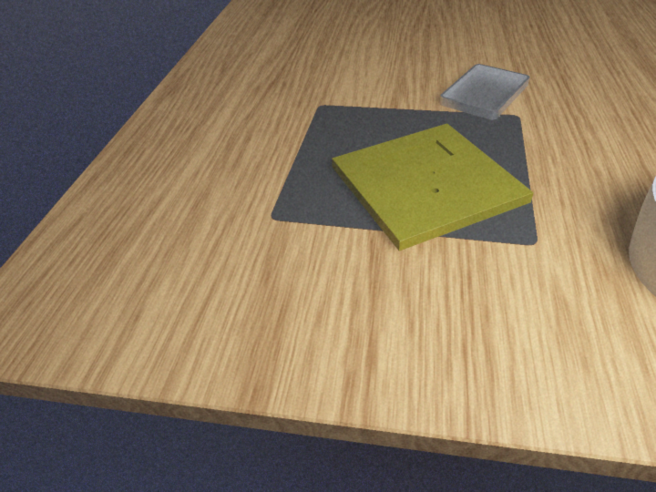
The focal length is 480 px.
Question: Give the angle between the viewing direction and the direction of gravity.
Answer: 45 degrees.

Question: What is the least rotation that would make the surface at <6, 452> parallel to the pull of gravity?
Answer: 90 degrees.

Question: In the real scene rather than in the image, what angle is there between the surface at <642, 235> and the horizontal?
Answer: 85 degrees.

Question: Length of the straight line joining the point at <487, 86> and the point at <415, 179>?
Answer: 266 millimetres.

